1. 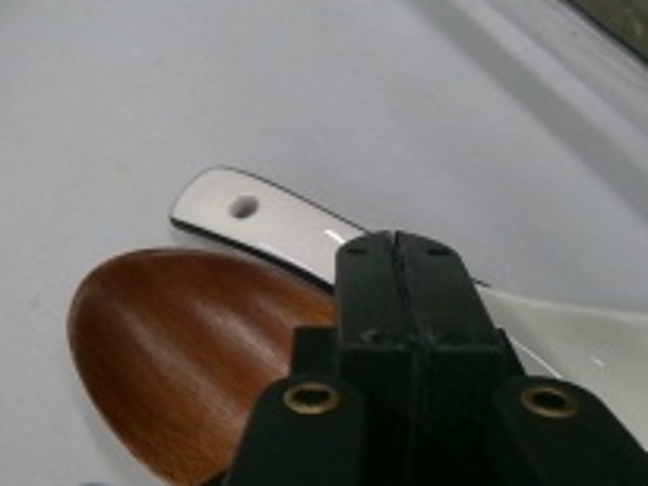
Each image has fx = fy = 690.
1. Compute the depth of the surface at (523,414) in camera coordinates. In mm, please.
65 mm.
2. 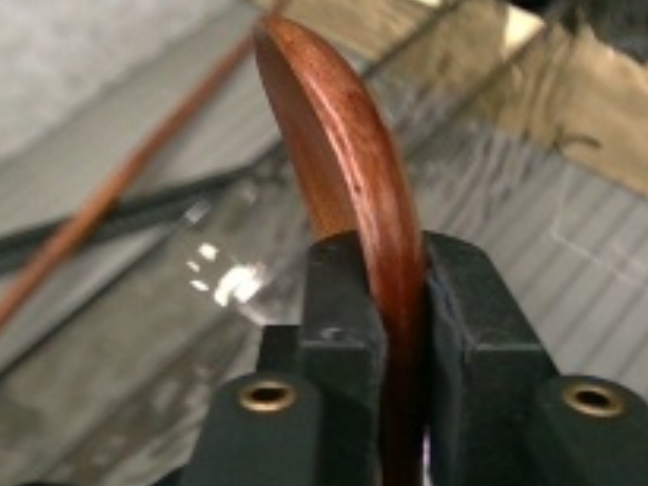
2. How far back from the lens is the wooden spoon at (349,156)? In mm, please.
88 mm.
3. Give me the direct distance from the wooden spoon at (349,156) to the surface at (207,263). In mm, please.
106 mm.
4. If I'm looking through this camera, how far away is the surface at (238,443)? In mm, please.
61 mm.
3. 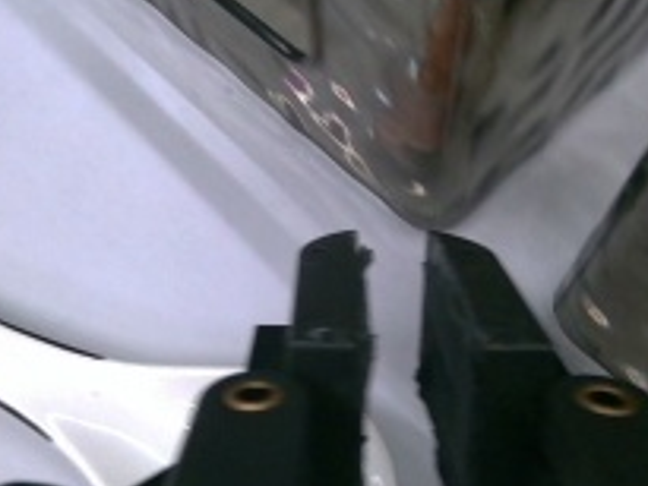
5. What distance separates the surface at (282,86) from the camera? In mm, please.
159 mm.
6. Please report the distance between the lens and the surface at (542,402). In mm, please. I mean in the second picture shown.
67 mm.
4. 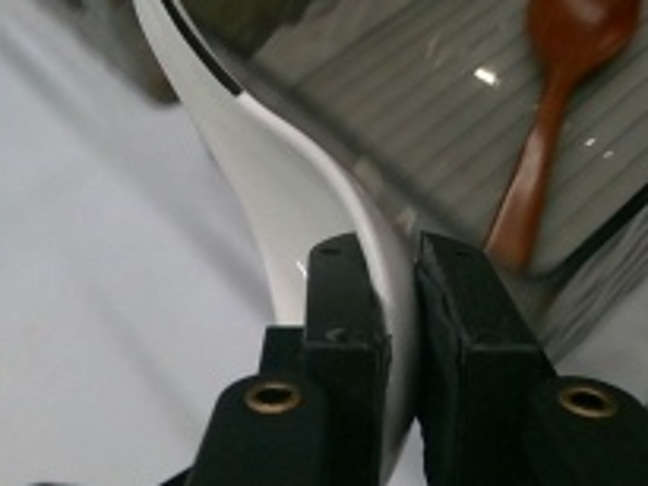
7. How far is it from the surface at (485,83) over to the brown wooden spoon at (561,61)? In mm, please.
30 mm.
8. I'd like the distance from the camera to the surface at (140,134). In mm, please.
277 mm.
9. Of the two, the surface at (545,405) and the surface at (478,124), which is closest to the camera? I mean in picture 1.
The surface at (545,405).
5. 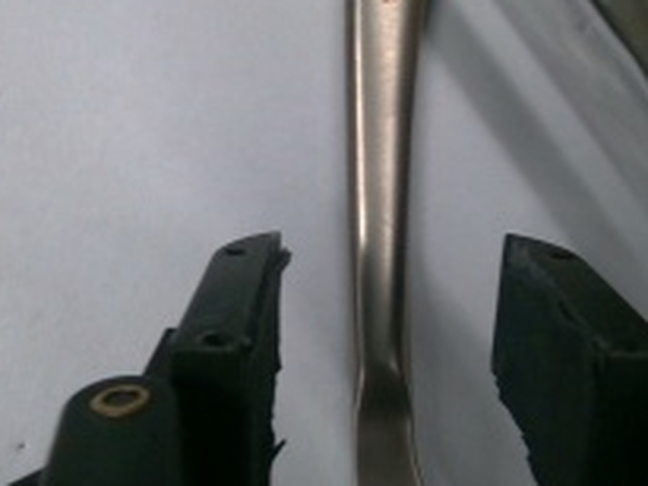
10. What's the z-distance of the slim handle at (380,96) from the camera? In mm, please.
128 mm.
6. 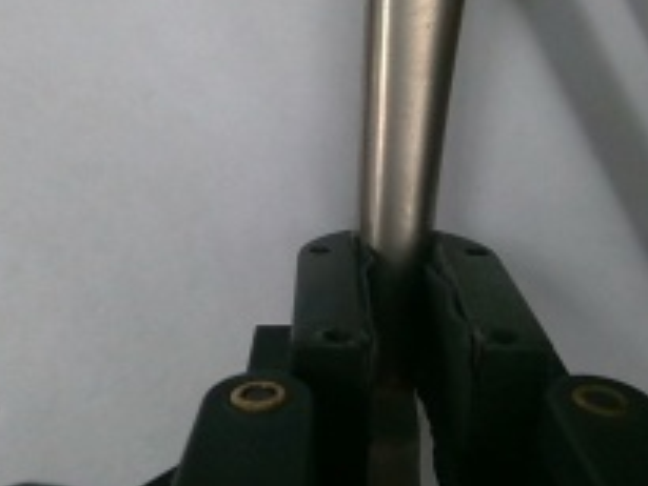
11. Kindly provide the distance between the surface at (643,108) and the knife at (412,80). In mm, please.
48 mm.
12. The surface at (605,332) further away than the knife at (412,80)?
Yes.
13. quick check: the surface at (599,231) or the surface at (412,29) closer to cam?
The surface at (412,29).
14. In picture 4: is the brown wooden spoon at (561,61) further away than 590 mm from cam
No.
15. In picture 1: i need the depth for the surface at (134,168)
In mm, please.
161 mm.
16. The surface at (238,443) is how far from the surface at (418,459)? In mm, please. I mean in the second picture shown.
34 mm.
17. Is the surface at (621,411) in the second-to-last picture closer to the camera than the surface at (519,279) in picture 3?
Yes.
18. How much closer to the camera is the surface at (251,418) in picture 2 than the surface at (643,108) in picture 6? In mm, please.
44 mm.
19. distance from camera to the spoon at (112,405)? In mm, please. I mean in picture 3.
134 mm.
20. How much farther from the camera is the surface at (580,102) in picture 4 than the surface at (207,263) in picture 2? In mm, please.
71 mm.
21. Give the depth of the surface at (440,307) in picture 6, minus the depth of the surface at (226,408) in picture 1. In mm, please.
-21 mm.
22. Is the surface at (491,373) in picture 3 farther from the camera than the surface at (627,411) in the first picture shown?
No.
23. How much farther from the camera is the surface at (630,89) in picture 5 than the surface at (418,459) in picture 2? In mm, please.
43 mm.
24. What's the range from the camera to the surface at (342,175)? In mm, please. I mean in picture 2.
90 mm.
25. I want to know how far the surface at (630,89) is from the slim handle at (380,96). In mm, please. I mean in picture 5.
48 mm.
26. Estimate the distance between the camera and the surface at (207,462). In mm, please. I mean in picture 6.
59 mm.
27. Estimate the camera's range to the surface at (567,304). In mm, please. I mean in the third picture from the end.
157 mm.
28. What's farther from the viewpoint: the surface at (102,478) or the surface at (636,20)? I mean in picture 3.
The surface at (636,20).
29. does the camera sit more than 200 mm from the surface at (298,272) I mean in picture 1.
No.
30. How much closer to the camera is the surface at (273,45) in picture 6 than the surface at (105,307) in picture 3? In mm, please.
49 mm.
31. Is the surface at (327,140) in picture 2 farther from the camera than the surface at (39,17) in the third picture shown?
No.
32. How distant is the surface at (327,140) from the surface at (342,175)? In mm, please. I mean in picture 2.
5 mm.
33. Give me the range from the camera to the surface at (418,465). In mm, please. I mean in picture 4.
191 mm.
